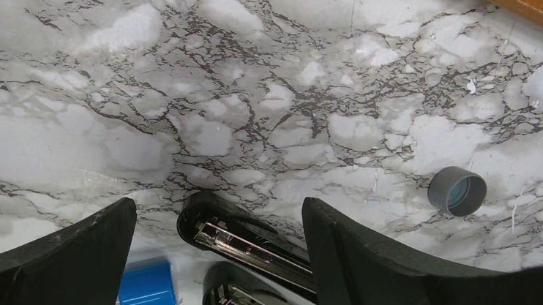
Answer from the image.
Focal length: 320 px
Q: Sideways adjustment for the grey cup-like cap near [457, 186]? No need to be exact.
A: 17 centimeters right
Q: Work out how far the gripper fingertips are from the small blue cap near [147, 290]. No need to be exact.
A: 8 centimeters
Q: How far does the hand have to reach forward to get level with the grey cup-like cap near [457, 186]? No need to be exact.
A: 5 centimeters
